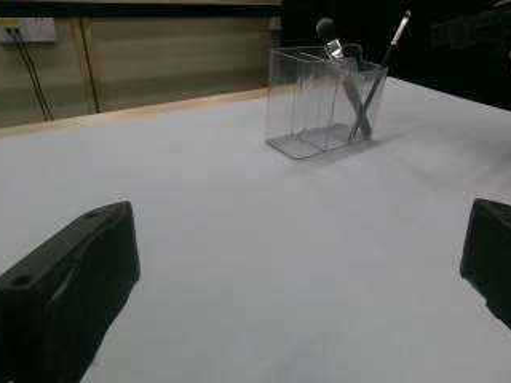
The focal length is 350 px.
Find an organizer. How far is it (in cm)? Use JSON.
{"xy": [324, 94], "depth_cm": 33.9}
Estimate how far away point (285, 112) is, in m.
0.354
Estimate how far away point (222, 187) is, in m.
0.308
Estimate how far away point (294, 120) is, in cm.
34.7
